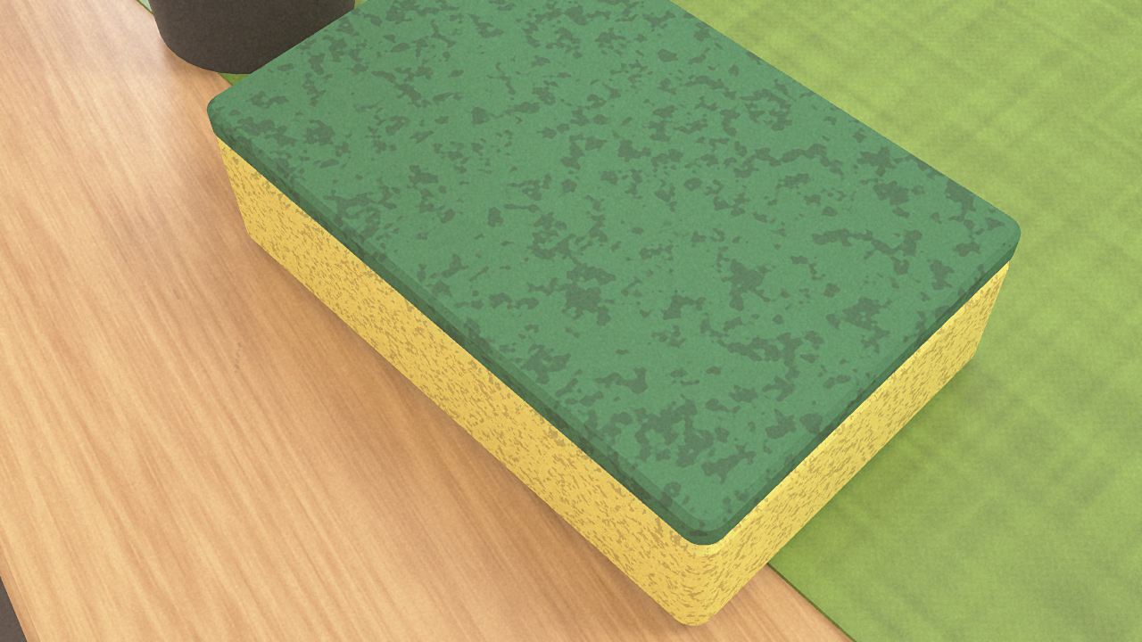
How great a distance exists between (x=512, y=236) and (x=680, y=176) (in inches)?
1.06

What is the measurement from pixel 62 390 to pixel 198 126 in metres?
0.060

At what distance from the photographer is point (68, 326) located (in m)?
0.228

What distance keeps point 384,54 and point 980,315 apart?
0.101 meters

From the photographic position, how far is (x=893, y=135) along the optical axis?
0.813ft

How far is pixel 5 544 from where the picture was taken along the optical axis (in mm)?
204

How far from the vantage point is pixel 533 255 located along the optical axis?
192 millimetres

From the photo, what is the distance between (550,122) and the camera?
0.207m

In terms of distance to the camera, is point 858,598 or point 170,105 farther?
point 170,105

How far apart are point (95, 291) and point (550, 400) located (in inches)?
3.82

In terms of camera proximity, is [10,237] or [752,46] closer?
[10,237]

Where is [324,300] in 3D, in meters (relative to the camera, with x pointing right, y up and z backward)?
(-0.041, 0.003, -0.225)

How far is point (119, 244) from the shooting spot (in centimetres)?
23.8

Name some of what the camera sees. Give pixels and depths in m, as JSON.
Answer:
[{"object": "sponge", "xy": [619, 260], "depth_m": 0.191}]

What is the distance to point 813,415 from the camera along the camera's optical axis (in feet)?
0.575

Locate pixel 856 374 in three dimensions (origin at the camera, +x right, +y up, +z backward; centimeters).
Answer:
(3.8, -0.7, -17.9)

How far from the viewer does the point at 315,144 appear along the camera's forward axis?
8.08 inches

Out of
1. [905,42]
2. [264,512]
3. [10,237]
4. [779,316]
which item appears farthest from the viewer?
[905,42]
